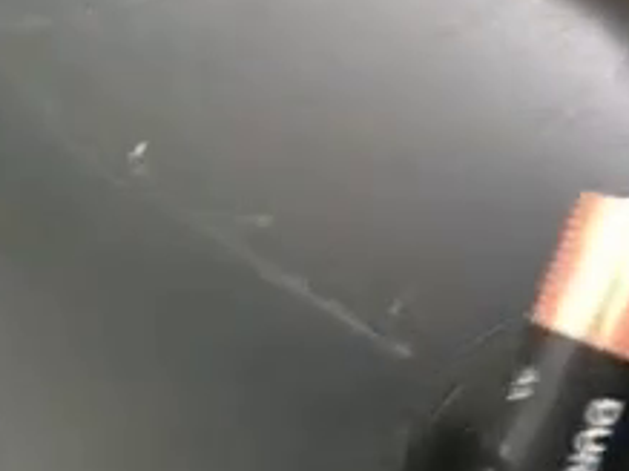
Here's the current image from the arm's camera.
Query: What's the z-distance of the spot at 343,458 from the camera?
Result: 11.9 centimetres.
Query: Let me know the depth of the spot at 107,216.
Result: 13.3 centimetres.
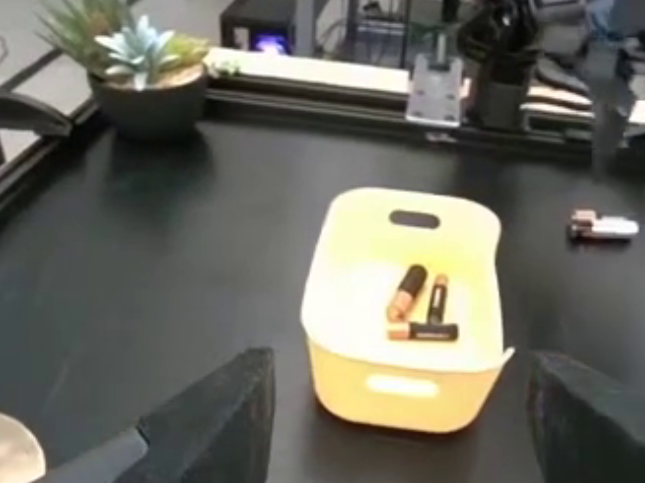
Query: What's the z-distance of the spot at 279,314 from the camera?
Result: 40.5 centimetres.
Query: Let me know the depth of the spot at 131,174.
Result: 53.8 centimetres.
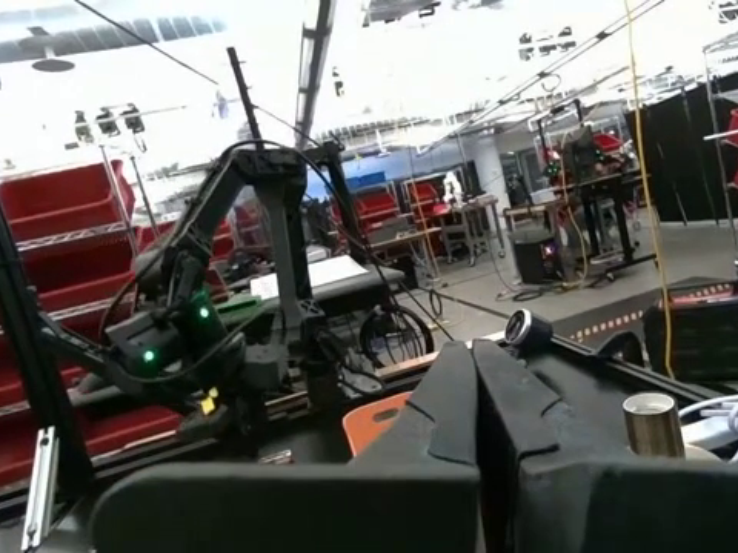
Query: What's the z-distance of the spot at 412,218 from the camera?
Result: 507.5 centimetres.
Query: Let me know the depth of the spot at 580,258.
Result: 453.6 centimetres.
